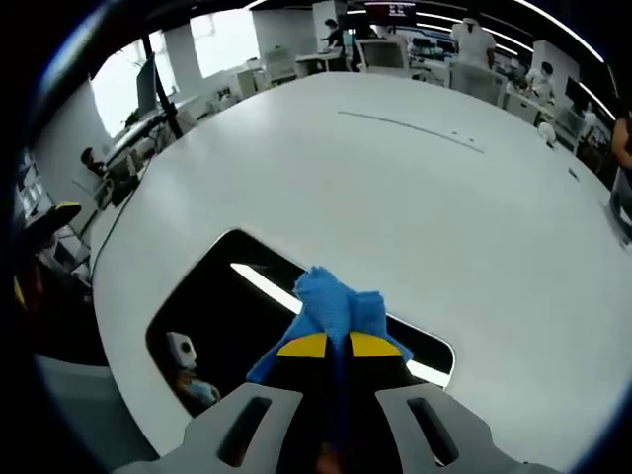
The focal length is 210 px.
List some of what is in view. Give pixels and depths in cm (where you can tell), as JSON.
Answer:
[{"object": "blue cloth", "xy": [336, 308], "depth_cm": 11.3}, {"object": "mirror", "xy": [227, 306]}]

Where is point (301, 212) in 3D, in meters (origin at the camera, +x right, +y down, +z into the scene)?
(-0.026, -0.029, 0.203)

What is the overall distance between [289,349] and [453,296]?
12.6 centimetres

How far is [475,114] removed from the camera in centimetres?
39.5

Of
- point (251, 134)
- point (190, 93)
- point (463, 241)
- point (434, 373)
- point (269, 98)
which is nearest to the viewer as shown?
point (434, 373)

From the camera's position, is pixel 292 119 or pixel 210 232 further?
pixel 292 119

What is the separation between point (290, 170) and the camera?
25.0cm

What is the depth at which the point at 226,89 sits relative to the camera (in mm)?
3336

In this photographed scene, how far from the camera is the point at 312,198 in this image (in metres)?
0.21

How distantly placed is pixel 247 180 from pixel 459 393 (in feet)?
1.02

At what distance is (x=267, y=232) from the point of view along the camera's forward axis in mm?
192

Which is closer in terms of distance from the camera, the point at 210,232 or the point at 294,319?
the point at 294,319

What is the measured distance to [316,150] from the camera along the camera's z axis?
0.27 metres

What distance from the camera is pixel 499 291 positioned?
132mm

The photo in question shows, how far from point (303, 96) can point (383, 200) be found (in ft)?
1.61

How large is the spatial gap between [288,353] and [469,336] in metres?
0.13

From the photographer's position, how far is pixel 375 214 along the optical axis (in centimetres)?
19.3

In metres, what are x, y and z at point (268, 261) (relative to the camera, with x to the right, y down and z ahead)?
(-0.050, 0.016, 0.167)
